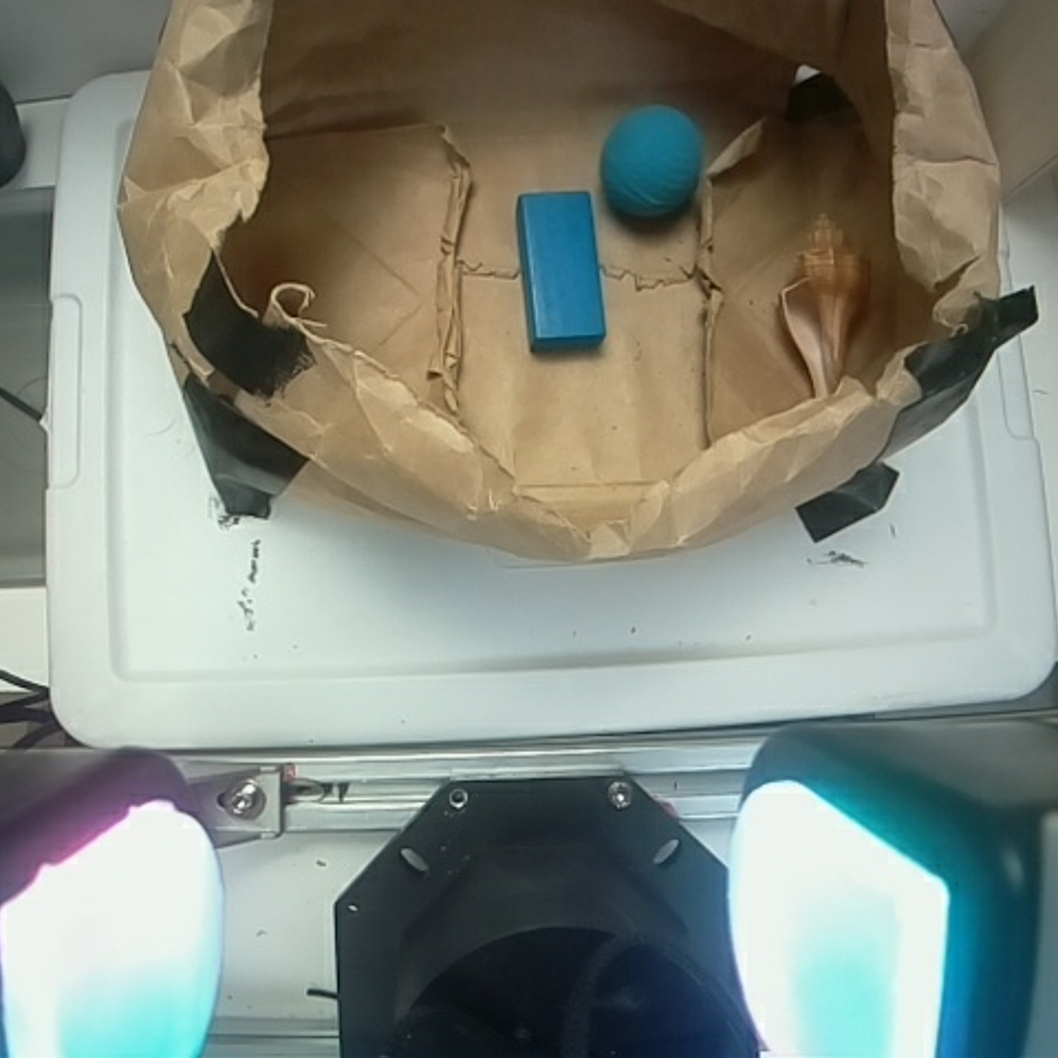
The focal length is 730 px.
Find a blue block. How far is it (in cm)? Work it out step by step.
Location: (560, 270)
Endpoints: (553, 193), (569, 351)
Size in pixels = √((569 - 553)² + (351 - 193)²) = 159 px
Physical size ≈ 6.5 cm
Distance = focal length × physical size / size in pixels = 730 × 6.5 / 159 = 29.8 cm
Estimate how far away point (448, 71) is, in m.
0.297
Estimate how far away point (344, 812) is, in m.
0.289
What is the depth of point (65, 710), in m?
0.293
